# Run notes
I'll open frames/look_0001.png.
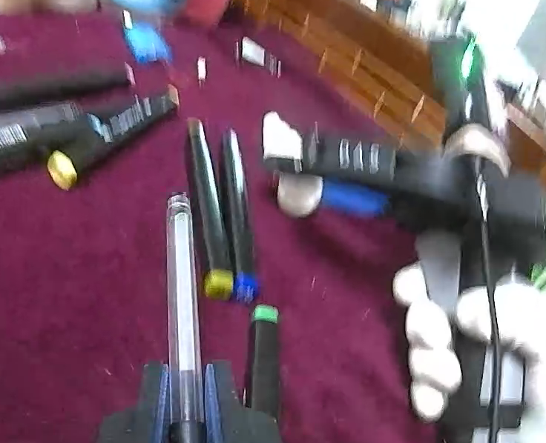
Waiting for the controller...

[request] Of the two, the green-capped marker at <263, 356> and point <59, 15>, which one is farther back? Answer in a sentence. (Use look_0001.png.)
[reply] Point <59, 15> is deeper.
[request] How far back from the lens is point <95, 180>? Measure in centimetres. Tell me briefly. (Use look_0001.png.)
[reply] About 24.4 cm from the camera.
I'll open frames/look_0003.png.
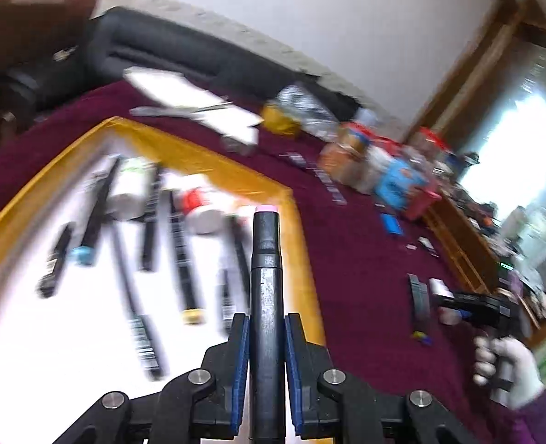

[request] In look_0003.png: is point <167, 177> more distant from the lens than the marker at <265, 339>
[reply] Yep
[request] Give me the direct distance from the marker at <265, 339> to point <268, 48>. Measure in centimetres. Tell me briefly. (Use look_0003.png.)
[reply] Just about 180.5 cm.
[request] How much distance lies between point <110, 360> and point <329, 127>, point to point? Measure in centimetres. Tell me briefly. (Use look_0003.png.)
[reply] Estimated: 145.6 cm.
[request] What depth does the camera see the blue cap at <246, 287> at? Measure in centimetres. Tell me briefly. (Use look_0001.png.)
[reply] Maybe 22.8 cm.
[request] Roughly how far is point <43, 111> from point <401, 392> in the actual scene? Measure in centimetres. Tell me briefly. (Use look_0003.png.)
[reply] Just about 137.7 cm.
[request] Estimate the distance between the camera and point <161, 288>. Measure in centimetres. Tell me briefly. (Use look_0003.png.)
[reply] About 19.4 cm from the camera.
